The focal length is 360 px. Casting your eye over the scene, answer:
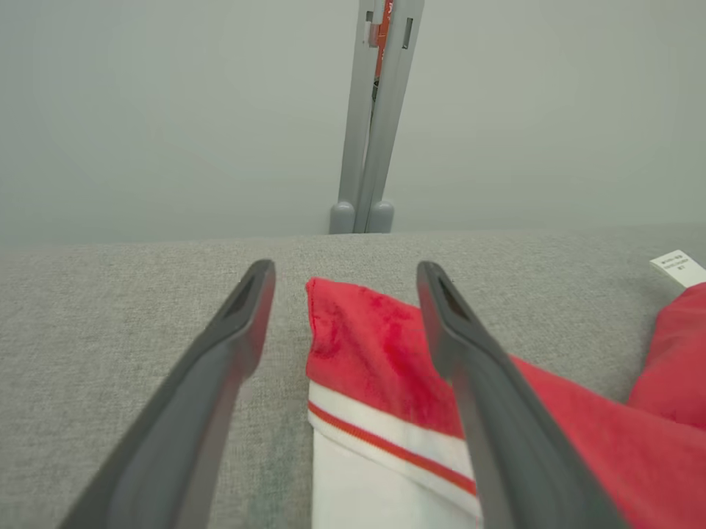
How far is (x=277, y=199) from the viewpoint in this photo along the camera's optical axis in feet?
1.766

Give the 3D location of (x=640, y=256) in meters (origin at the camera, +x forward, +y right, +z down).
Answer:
(0.316, 0.251, -0.008)

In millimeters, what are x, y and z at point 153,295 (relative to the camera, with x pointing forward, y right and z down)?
(199, -114, 18)

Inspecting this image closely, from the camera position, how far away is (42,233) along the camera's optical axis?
1.605ft

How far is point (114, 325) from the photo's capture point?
178 millimetres

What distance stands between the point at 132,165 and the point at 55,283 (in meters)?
0.326

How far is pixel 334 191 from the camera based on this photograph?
551 mm

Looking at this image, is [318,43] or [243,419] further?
[318,43]

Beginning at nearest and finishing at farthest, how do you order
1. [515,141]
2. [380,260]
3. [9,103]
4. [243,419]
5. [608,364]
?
1. [243,419]
2. [608,364]
3. [380,260]
4. [9,103]
5. [515,141]

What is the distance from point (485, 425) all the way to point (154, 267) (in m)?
0.218

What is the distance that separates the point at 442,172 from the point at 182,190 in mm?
397

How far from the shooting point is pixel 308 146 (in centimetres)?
49.7

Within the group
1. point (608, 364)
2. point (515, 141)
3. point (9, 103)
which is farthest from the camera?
point (515, 141)

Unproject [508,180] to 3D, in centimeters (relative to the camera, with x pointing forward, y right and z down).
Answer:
(60.6, 26.1, -14.2)

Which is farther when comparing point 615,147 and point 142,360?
point 615,147

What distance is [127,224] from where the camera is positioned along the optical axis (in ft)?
1.676

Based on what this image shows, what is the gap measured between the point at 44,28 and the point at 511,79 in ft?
1.900

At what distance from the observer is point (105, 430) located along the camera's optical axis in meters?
0.137

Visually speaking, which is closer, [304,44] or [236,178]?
[304,44]

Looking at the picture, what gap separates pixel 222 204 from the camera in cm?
52.4

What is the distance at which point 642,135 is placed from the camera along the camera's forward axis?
60.6 cm

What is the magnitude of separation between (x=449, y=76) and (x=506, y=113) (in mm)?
113

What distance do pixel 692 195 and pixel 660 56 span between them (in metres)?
0.349
